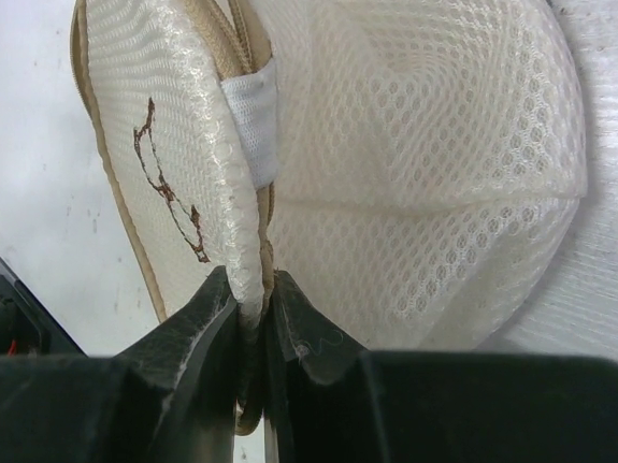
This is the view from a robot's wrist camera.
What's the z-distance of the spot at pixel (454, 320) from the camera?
roughly 15.9 cm

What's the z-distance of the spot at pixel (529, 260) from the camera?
roughly 14.2 cm

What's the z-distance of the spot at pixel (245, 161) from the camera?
roughly 10.9 cm

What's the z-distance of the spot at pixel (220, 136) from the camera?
roughly 10.7 cm

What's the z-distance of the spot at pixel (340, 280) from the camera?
roughly 18.6 cm

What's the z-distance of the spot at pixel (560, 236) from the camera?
roughly 13.7 cm

